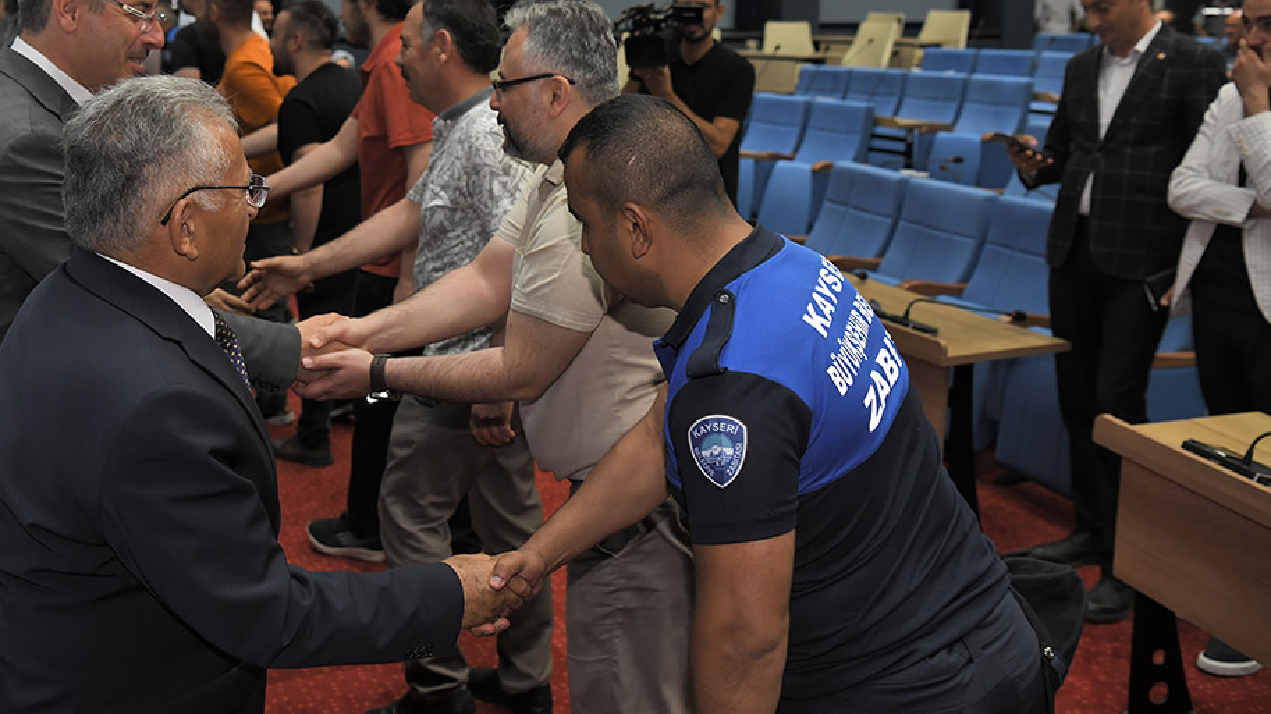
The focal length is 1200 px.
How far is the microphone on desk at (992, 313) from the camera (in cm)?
354.7
